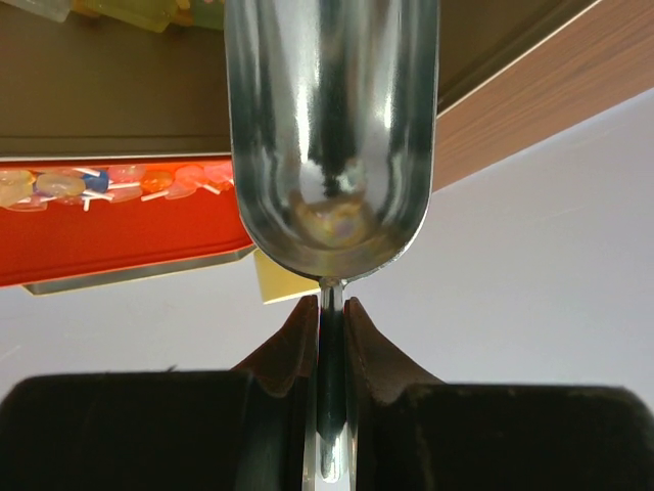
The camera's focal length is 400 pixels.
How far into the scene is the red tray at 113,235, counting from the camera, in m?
About 0.283 meters.
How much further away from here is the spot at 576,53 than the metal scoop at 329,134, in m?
About 0.141 meters.
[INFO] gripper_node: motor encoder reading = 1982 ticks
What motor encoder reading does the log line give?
1982 ticks
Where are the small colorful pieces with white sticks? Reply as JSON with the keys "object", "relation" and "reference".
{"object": "colorful pieces with white sticks", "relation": "in", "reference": "red tray"}
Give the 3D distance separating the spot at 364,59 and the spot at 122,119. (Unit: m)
About 0.077 meters.
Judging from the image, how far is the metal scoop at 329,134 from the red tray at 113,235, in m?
About 0.224 meters.
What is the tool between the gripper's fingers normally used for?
Scooping up loose items
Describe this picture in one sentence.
A dark gripper holds a shiny metal scoop by its handle, with trays of colorful candy-like pieces, a wood-grain surface and a pale background behind it.
